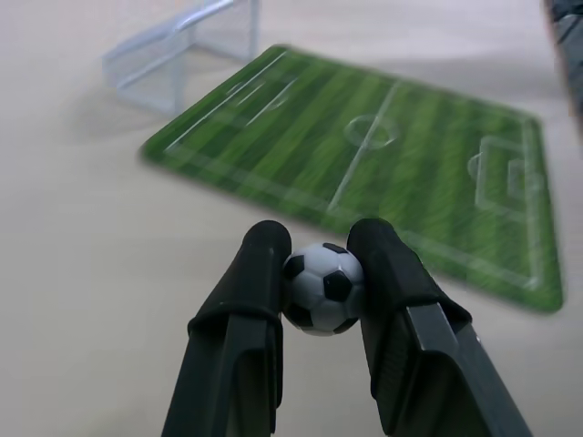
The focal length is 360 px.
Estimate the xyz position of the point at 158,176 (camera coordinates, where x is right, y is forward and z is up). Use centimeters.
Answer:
(-7.5, 20.5, 2.4)

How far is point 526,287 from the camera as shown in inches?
6.52

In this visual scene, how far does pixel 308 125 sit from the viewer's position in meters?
0.249

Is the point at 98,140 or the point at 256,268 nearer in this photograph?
the point at 256,268

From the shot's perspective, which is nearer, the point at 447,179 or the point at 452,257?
the point at 452,257

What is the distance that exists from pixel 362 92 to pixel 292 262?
0.776ft

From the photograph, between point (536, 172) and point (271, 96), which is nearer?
point (536, 172)

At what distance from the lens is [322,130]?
244 mm

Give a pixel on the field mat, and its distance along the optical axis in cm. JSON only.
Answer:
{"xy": [401, 164], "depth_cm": 22.3}

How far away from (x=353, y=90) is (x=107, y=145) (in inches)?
7.30

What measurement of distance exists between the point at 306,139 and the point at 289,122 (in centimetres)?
2.2

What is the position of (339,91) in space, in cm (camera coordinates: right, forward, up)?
(3.9, 28.3, 10.1)

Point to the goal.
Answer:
(177, 50)

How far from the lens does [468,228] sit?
0.189 m

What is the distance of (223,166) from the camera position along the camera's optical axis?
213 mm

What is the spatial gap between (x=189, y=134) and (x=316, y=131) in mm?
83

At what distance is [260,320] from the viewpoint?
0.062 meters

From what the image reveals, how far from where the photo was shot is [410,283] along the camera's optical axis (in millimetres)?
68

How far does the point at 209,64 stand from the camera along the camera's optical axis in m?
0.304

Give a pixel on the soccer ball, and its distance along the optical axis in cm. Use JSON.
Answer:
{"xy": [323, 288], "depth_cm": 7.8}
